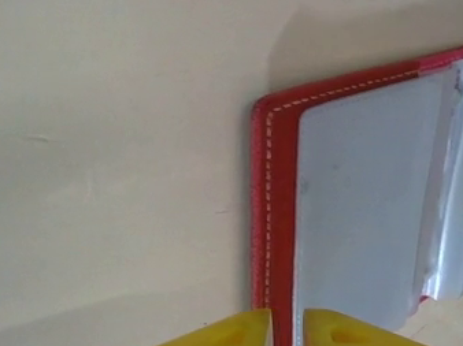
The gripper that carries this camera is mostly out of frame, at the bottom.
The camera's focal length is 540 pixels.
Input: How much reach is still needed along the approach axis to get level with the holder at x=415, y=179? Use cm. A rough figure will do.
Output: Still 8 centimeters.
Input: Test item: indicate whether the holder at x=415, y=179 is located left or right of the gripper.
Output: Pretty sure it's right.
